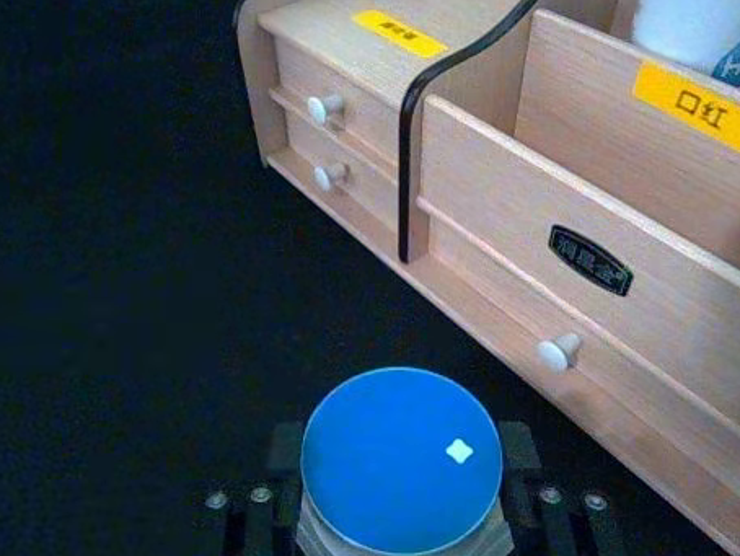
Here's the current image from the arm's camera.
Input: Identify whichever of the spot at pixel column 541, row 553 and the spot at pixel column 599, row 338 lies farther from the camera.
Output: The spot at pixel column 599, row 338.
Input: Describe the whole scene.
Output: A gripper holds a container with a round blue top above a black surface. Beside it stands a light wooden organizer with small drawers, pale knobs and yellow labels. Part of a white item is visible in the organizer at the top right.
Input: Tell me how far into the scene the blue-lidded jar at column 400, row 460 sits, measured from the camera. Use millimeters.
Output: 153 millimeters, roughly.
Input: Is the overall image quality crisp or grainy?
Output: Grainy
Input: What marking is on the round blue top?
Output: It has a small white, four-pointed star-like mark.
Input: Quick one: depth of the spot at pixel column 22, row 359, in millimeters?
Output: About 267 millimeters.
